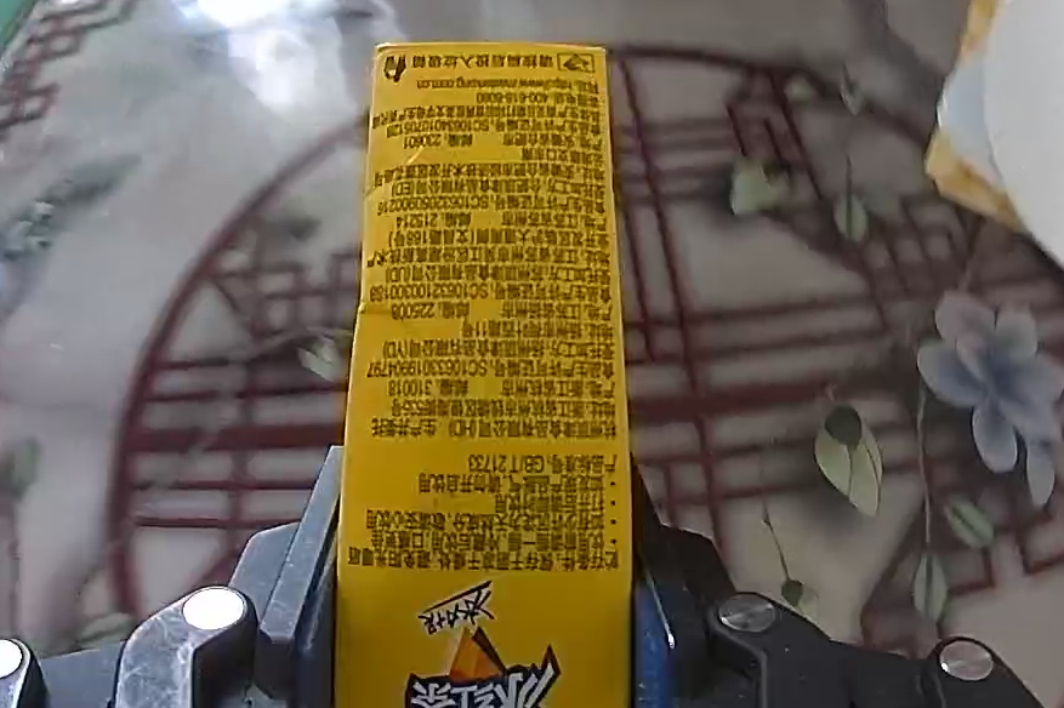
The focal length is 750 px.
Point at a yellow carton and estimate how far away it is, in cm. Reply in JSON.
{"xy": [489, 427], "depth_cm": 9.4}
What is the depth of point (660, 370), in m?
0.281
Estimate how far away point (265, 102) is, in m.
0.421
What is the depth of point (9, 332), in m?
0.351
